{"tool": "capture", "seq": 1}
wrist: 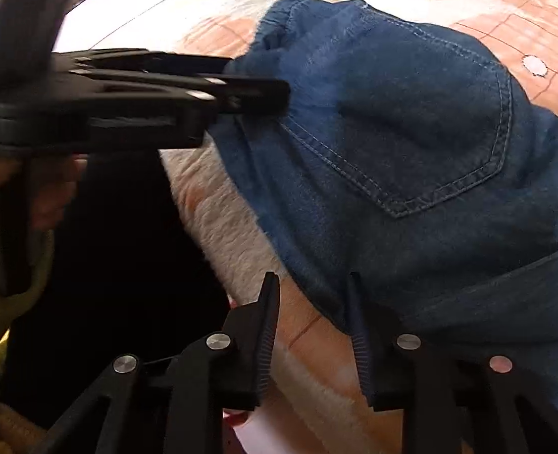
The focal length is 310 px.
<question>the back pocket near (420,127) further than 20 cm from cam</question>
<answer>No</answer>
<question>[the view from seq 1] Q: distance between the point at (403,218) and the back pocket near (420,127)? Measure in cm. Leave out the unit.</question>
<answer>4.2</answer>
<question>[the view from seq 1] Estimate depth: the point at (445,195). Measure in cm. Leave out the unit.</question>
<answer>11.6</answer>
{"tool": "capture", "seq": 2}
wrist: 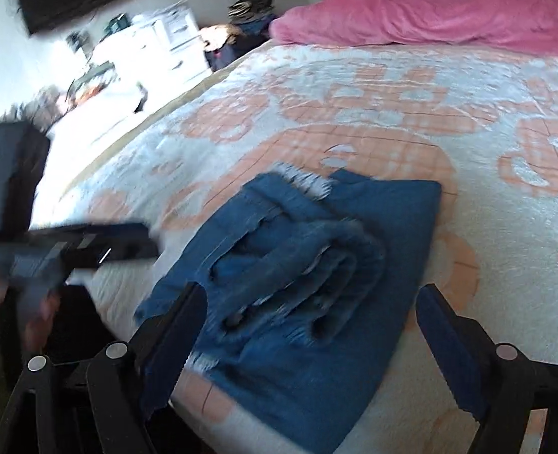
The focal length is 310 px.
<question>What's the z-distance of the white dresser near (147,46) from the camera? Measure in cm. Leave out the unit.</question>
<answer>134.7</answer>
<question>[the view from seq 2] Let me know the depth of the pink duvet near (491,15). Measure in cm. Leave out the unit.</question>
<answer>49.3</answer>
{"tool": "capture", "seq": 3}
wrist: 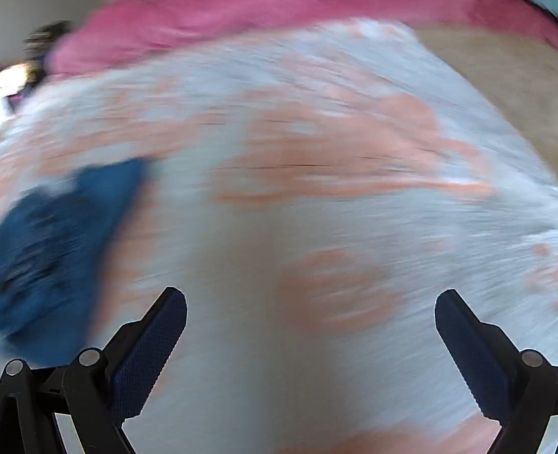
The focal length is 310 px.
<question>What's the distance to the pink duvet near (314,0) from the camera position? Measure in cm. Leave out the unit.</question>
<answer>57.2</answer>
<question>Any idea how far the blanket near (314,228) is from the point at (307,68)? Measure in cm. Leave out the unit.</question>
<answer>29.6</answer>
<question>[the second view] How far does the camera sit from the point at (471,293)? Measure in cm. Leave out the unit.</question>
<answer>18.5</answer>
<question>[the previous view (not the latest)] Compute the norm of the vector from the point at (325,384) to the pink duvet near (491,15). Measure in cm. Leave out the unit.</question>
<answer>84.6</answer>
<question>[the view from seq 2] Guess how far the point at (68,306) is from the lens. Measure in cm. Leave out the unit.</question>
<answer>31.5</answer>
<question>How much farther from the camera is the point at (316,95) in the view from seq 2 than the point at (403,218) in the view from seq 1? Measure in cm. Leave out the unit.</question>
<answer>40.3</answer>
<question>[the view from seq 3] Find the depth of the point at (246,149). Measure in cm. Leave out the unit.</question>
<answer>30.0</answer>
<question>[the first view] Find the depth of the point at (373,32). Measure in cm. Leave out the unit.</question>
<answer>13.2</answer>
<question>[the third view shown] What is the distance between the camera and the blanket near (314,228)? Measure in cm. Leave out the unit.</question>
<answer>22.2</answer>
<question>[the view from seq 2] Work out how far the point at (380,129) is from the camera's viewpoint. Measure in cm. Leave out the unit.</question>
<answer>38.0</answer>
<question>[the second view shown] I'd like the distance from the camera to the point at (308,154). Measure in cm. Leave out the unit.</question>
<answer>38.9</answer>
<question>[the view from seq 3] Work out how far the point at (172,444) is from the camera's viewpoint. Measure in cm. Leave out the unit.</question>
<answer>13.8</answer>
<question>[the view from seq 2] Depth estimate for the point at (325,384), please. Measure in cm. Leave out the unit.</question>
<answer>17.4</answer>
